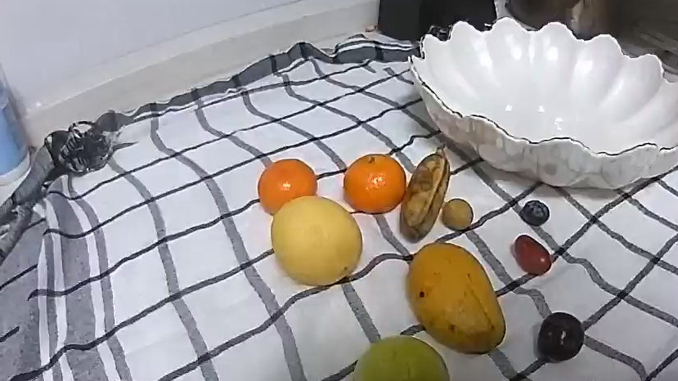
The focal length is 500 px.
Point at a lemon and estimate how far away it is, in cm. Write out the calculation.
Location: (313, 233)
Endpoints: (302, 197), (331, 283)
Apparent span = √((331 - 302)² + (283 - 197)²) = 91 px
Real span ≈ 5.7 cm
Depth = focal length × real span / apparent span = 500 × 5.7 / 91 = 31.3 cm
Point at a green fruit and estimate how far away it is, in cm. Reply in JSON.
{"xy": [400, 377], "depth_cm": 23.6}
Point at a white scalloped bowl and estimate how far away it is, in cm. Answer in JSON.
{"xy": [559, 108], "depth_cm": 49.1}
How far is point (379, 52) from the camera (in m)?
0.589
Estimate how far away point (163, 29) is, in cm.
54.6
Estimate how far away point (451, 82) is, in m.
0.494
